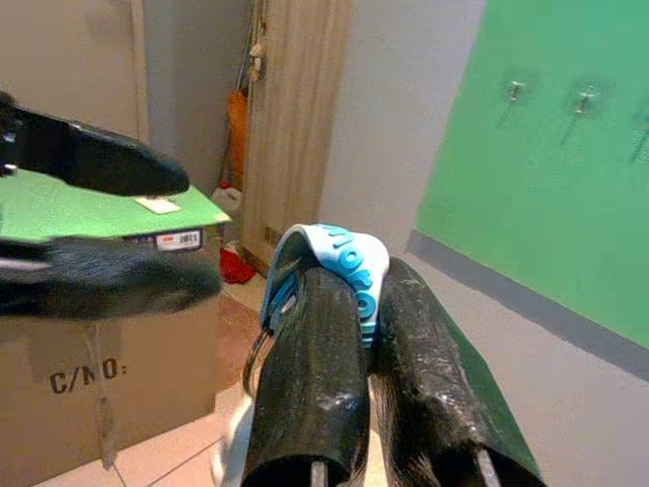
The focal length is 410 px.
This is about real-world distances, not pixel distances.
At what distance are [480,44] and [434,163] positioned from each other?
8.44 inches

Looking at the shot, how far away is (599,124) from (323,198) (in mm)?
579

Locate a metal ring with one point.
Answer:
[259,367]

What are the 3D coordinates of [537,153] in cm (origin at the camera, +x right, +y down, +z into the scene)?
(34.3, -13.5, 64.2)

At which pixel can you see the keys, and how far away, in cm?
(341, 267), 7.8 cm

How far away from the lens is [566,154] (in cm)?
61.5

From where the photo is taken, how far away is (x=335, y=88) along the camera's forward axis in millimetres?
1074

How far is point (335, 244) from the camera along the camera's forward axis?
0.082 meters

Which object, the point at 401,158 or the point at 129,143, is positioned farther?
the point at 401,158

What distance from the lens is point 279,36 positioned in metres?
1.172

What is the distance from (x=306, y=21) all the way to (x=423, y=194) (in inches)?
24.12

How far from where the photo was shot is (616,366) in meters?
0.645

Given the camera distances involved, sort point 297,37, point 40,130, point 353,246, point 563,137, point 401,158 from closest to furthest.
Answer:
point 353,246
point 40,130
point 563,137
point 401,158
point 297,37

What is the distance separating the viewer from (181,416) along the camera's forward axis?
3.082 feet

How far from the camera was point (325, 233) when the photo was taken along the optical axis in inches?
3.59

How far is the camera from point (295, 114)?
1194 millimetres

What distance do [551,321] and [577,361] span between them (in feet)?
0.251

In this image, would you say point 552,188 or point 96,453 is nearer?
point 552,188

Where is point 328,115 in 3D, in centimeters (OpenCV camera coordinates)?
(2.0, -33.5, 110.9)
